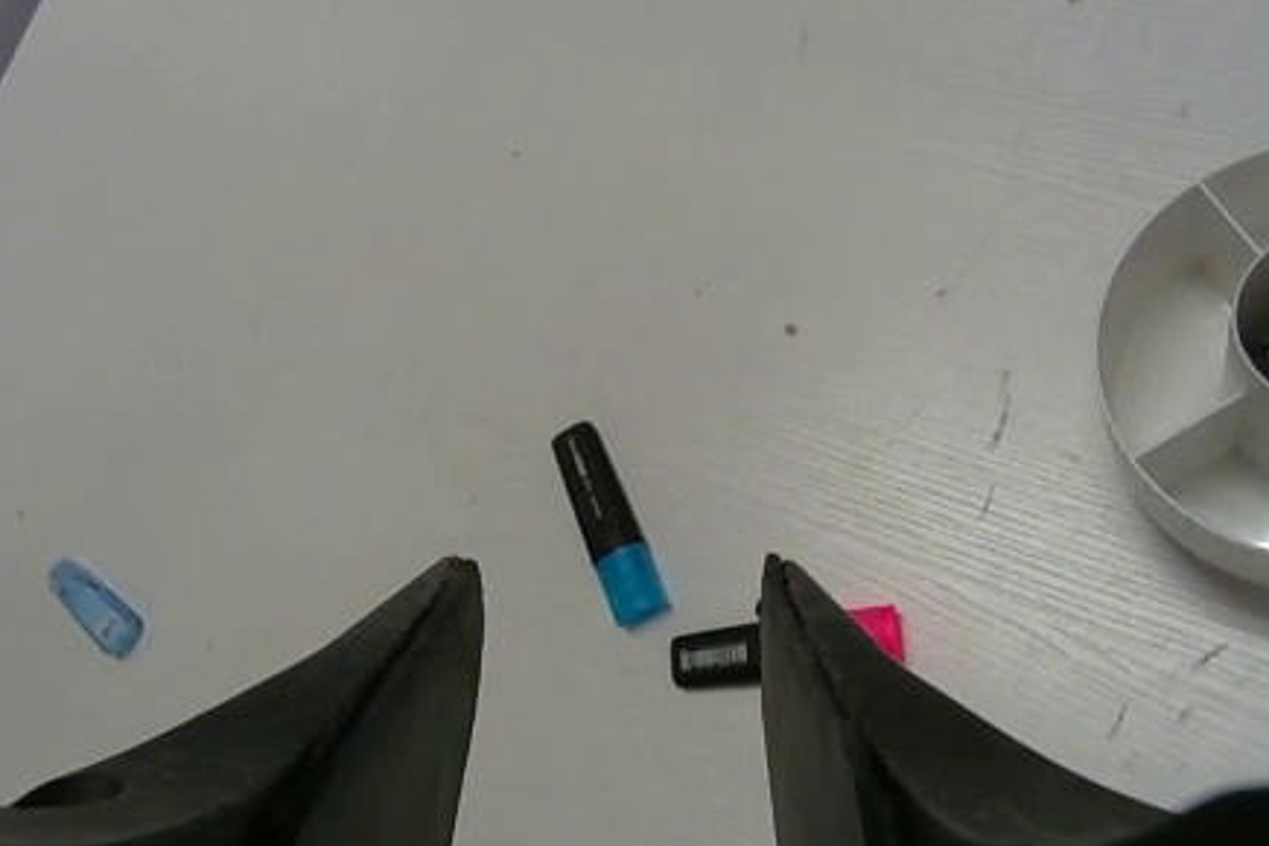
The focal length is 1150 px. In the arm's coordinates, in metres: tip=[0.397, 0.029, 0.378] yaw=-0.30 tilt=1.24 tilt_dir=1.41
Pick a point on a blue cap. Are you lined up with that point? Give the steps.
Blue cap: at (631, 584)
Spot straight below the gripper: (1001, 759)
Offset right in the image ≈ -0.160 m
Offset up in the image ≈ 0.083 m
Image right, in the arm's axes = (cos(yaw), sin(yaw)) = (cos(-0.30), sin(-0.30)) = (0.955, -0.296)
Image up, in the arm's axes = (-sin(yaw), cos(yaw)) = (0.296, 0.955)
Move = offset right × image right + offset up × image up = -0.160 × (0.955, -0.296) + 0.083 × (0.296, 0.955) = (-0.128, 0.127) m
Goal = tip + move = (0.397, 0.029) + (-0.128, 0.127) = (0.269, 0.156) m
Length of the move = √((-0.128)² + 0.127²) = 0.180 m
Lined up (within 0.02 m)? 0.180 ≥ 0.02, so no
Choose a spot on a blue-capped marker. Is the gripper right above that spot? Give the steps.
Blue-capped marker: at (605, 520)
Spot straight below the gripper: (1001, 759)
Offset right in the image ≈ -0.174 m
Offset up in the image ≈ 0.116 m
Image right, in the arm's axes = (cos(yaw), sin(yaw)) = (cos(-0.30), sin(-0.30)) = (0.955, -0.296)
Image up, in the arm's axes = (-sin(yaw), cos(yaw)) = (0.296, 0.955)
Move = offset right × image right + offset up × image up = -0.174 × (0.955, -0.296) + 0.116 × (0.296, 0.955) = (-0.132, 0.162) m
Goal = tip + move = (0.397, 0.029) + (-0.132, 0.162) = (0.265, 0.191) m
Length of the move = √((-0.132)² + 0.162²) = 0.209 m
Lined up (within 0.02 m)? 0.209 ≥ 0.02, so no
